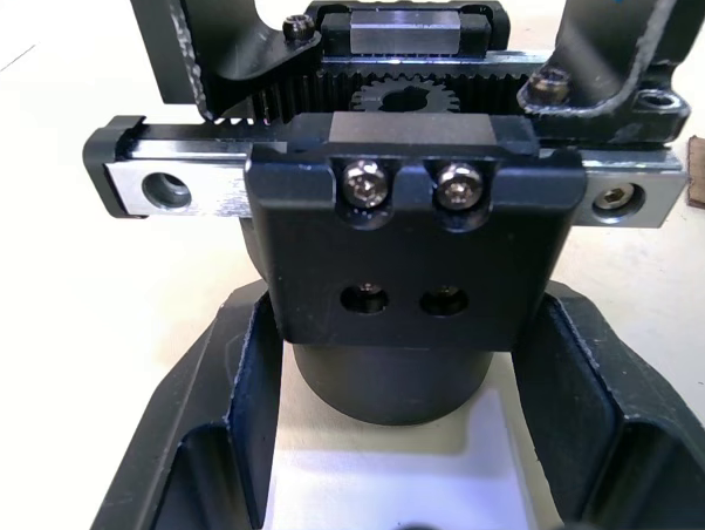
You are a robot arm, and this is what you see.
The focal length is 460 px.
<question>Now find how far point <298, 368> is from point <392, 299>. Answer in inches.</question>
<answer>About 2.0 inches</answer>
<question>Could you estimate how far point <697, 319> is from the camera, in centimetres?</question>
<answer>About 10.8 centimetres</answer>
